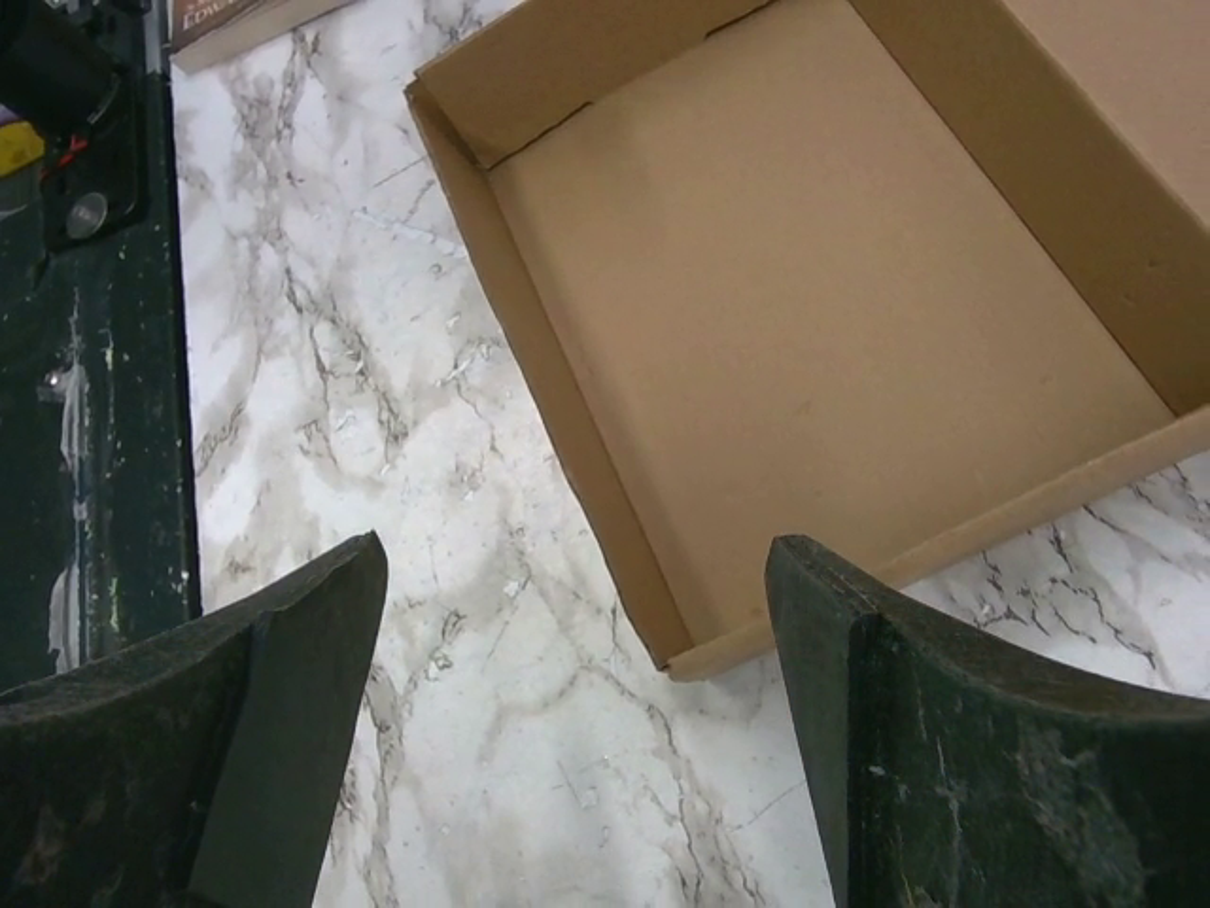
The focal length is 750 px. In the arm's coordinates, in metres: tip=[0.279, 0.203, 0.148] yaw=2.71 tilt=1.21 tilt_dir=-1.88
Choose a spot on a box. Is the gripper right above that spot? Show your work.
Box: pixel (851, 275)
Where the gripper would land: (689, 613)
Offset right in the picture ≈ 0.069 m
Offset up in the picture ≈ 0.127 m
Picture right, in the arm's axes = (cos(yaw), sin(yaw)) = (cos(2.71), sin(2.71)) = (-0.908, 0.418)
Picture up, in the arm's axes = (-sin(yaw), cos(yaw)) = (-0.418, -0.908)
Move = offset right × picture right + offset up × picture up = 0.069 × (-0.908, 0.418) + 0.127 × (-0.418, -0.908) = (-0.116, -0.086) m
New position = tip + move = (0.279, 0.203) + (-0.116, -0.086) = (0.163, 0.117) m
Length of the move = √((-0.116)² + (-0.086)²) = 0.144 m
Lined up (within 0.02 m)? 0.144 ≥ 0.02, so no
